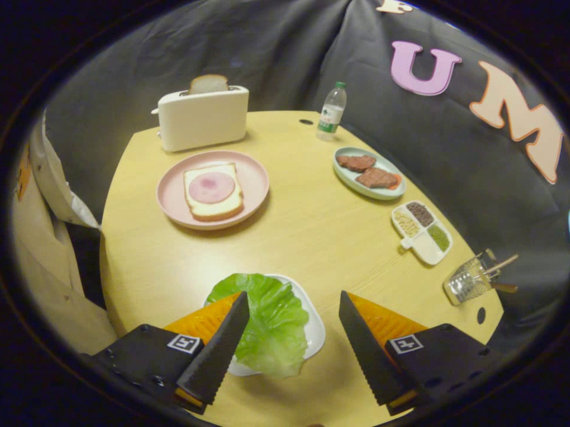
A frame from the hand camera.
1. What depth would a depth sensor at the camera report for the lettuce leaf at 272,322?
19.2cm
2. The pink plate at 253,190 is how far from the camera?
35.0cm
3. Taking depth into account, what's the distance between the lettuce leaf at 272,322 and the pink plate at 253,190?
25.2cm
